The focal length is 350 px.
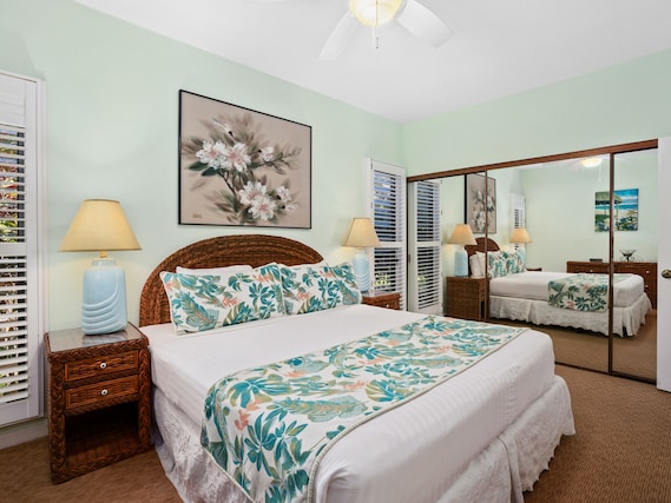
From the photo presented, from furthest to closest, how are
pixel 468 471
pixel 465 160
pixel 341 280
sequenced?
pixel 465 160 > pixel 341 280 > pixel 468 471

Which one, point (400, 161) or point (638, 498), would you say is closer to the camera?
point (638, 498)

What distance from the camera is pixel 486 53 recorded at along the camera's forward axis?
278 cm

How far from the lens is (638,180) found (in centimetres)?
284

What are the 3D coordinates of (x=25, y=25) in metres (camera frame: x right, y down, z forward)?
(-1.79, -1.31, 2.12)

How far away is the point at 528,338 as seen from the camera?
2019mm

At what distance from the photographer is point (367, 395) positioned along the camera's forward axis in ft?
4.29

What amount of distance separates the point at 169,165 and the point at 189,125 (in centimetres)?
35

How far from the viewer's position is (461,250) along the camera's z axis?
4.00 metres

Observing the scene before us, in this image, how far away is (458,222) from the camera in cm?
397

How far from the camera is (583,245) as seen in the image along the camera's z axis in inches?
125

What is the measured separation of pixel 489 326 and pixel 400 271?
212 cm

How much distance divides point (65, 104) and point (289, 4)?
1.51 metres

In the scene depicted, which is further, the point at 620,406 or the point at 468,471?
the point at 620,406

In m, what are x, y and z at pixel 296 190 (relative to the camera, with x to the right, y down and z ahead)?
(-0.36, -0.58, 3.38)

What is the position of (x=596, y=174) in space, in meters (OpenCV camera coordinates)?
(2.32, -0.68, 3.08)

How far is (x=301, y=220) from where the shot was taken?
3.43 m

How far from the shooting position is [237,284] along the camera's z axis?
248 centimetres

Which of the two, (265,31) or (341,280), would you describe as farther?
(341,280)

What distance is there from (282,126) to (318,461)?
9.44 feet

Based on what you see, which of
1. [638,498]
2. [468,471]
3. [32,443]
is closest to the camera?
[468,471]

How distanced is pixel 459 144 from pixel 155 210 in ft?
10.4

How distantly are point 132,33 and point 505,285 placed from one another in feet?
12.8
